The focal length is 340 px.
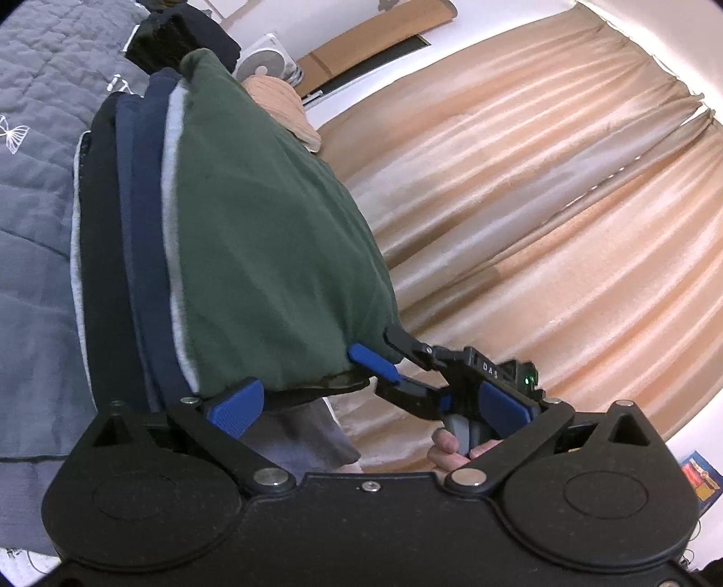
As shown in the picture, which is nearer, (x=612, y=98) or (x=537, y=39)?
(x=612, y=98)

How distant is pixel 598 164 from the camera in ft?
3.124

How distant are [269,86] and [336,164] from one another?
1.718 ft

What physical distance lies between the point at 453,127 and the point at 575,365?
0.999 m

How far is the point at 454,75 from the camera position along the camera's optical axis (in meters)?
1.320

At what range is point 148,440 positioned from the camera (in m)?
0.067

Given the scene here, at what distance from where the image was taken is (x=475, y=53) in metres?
1.315

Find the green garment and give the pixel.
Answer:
[271,226]

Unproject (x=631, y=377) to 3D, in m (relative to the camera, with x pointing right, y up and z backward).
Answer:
(0.801, -0.244, -0.787)

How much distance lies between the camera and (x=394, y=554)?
0.042 meters

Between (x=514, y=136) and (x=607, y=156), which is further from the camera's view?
(x=514, y=136)

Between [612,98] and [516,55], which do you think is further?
[516,55]

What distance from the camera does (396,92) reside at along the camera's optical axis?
1.401 metres

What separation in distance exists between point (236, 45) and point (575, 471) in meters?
0.852

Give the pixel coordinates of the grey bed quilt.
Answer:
(32,181)

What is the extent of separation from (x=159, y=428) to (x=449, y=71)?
1.749 meters

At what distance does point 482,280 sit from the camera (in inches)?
42.69

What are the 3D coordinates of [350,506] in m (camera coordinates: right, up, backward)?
(-0.004, -0.039, -0.054)

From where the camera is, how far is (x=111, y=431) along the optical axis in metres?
0.070
